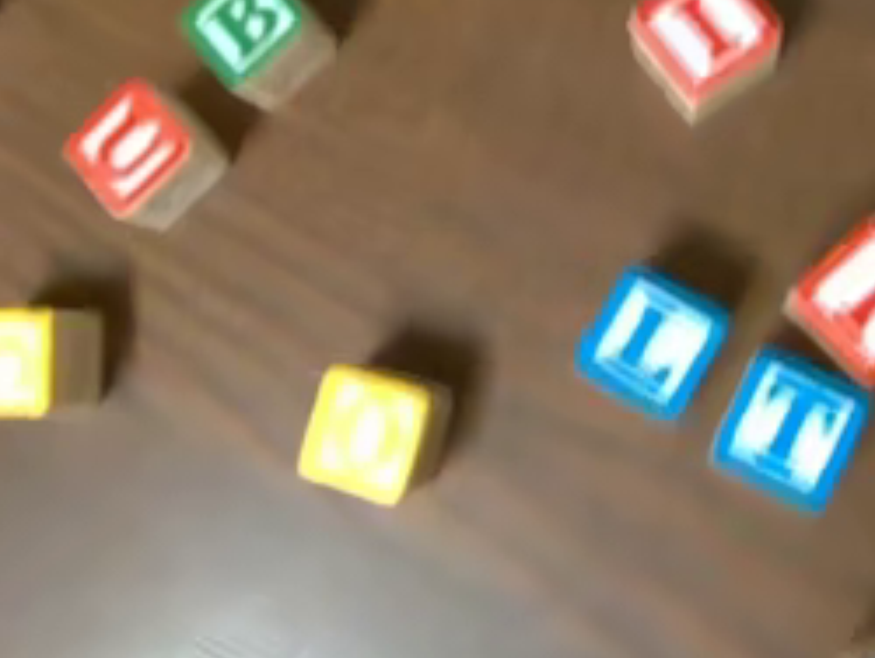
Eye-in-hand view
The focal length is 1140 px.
The physical width of the yellow-faced cube at (379, 411) comes out to 3 cm.
